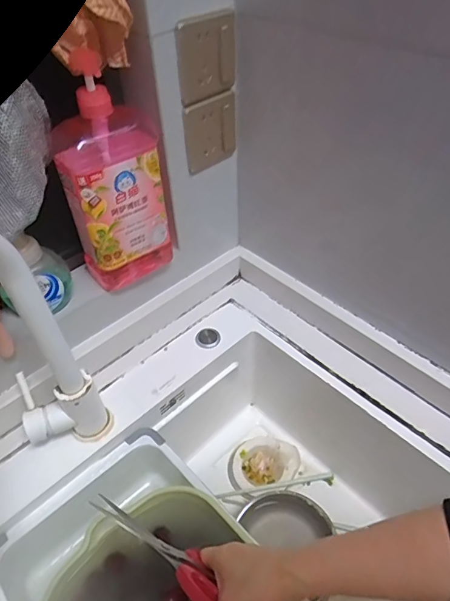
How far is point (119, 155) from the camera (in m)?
0.502
